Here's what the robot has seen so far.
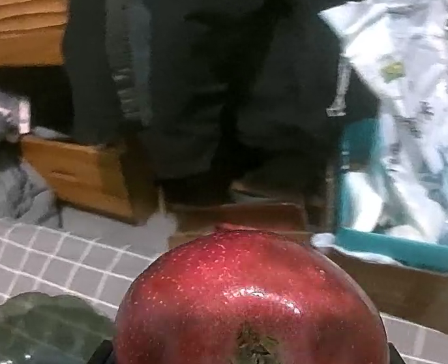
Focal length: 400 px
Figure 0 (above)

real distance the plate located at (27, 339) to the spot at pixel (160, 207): 67.2 cm
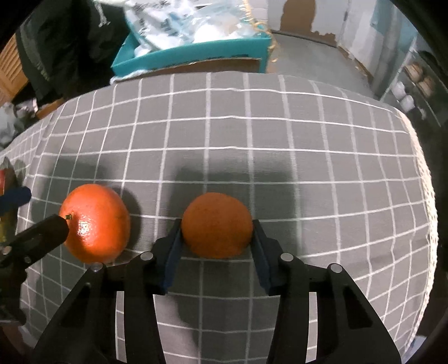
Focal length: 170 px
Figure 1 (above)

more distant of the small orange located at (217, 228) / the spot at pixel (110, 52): the spot at pixel (110, 52)
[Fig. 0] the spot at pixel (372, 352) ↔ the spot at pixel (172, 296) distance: 4.7 cm
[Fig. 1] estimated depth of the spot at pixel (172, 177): 15.1 cm
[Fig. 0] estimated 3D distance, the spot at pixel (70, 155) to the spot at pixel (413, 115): 74.0 cm
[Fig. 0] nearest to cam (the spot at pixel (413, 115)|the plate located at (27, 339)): the plate located at (27, 339)
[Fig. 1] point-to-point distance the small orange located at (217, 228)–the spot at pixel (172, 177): 7.7 cm
